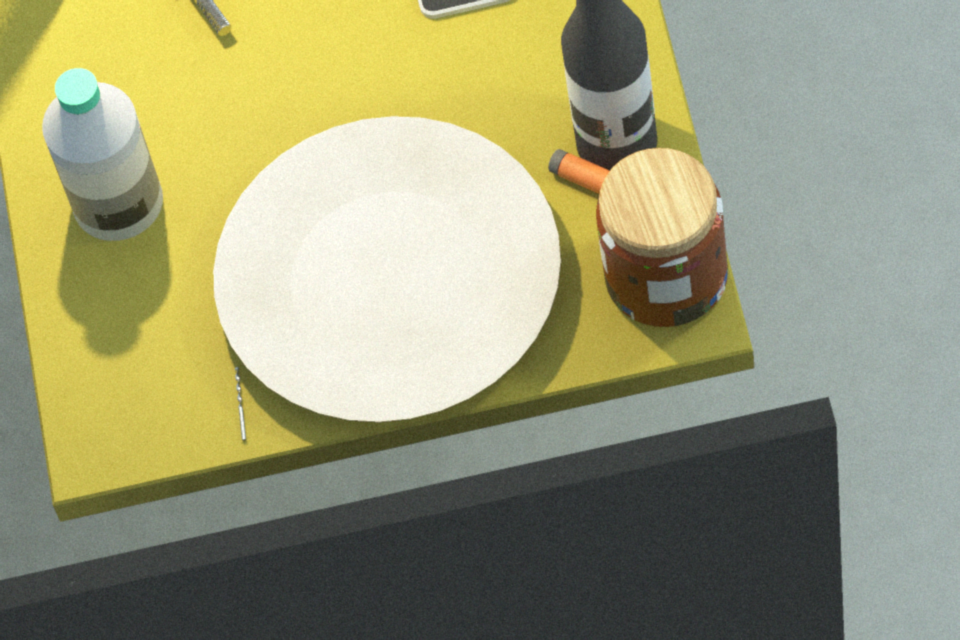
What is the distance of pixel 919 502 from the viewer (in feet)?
10.723

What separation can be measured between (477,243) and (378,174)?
9.4 centimetres

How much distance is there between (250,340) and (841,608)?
18.74 inches

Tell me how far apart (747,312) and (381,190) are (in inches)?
28.14

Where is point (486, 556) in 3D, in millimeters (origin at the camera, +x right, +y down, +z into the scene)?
(4, 147, 2326)

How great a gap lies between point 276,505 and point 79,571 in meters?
1.065

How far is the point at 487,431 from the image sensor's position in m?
3.344

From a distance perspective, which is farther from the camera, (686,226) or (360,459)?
(360,459)

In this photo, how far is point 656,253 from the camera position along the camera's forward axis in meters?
2.574

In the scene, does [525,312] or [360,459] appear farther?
[360,459]

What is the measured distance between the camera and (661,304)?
2.630 meters

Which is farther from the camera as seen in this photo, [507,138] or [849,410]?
[849,410]

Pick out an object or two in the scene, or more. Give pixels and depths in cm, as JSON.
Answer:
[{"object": "bottle", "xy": [101, 157], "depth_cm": 264.9}, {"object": "bolt", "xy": [214, 16], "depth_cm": 280.8}]

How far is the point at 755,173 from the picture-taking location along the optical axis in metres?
3.444

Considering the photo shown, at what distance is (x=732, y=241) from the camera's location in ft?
11.194

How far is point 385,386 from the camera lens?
104.51 inches

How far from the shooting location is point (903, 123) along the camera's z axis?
3.453m

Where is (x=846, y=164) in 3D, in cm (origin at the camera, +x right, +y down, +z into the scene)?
(33.7, -14.3, 343.9)
